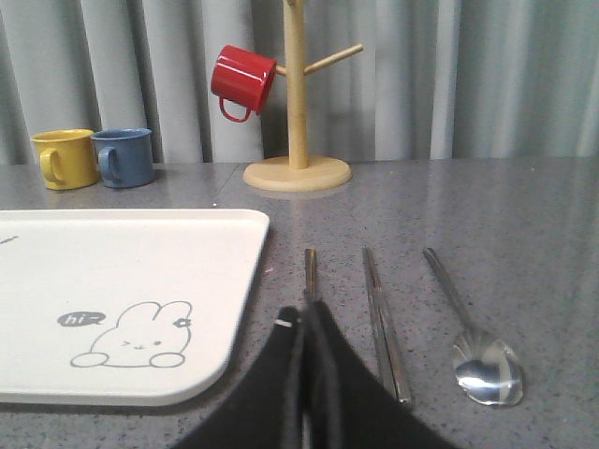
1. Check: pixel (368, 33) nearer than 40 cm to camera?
no
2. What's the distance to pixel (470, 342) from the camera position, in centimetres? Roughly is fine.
approximately 28 cm
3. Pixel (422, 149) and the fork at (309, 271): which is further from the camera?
pixel (422, 149)
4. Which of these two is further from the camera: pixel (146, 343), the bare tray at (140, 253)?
the bare tray at (140, 253)
